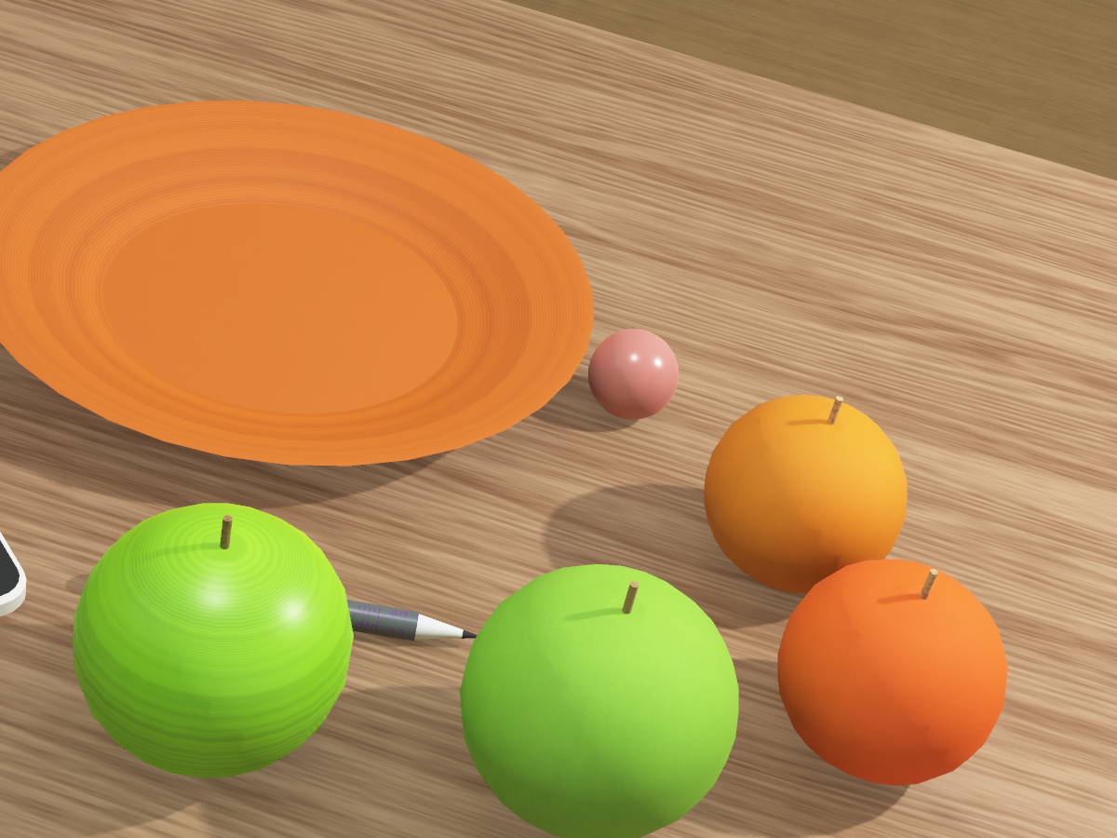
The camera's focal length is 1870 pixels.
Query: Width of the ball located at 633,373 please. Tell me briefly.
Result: 3.3 cm wide.
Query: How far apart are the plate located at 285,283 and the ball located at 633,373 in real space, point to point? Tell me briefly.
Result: The distance is about 14.2 cm.
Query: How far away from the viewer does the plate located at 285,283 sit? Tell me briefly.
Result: Estimated at 71.7 cm.
